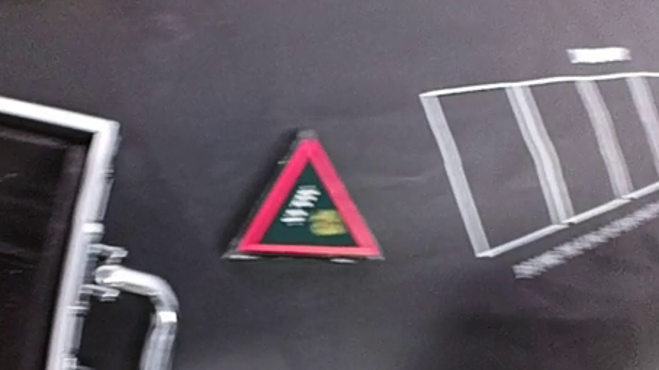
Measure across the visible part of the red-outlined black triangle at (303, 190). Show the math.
True size ≈ 5.8 cm
Edge pixels: (303, 132), (303, 256)
Size in the image = 256 - 132 = 124 px
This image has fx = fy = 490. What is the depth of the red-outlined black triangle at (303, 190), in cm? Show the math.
Depth = focal length × true size / size in the image = 490 × 5.8 / 124 = 22.9 cm
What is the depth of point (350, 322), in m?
0.227
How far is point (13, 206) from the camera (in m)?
0.174
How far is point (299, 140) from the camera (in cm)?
22.6
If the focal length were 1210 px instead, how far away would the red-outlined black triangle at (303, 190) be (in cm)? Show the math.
Depth = focal length × true size / size in the image = 1210 × 5.8 / 124 = 56.6 cm
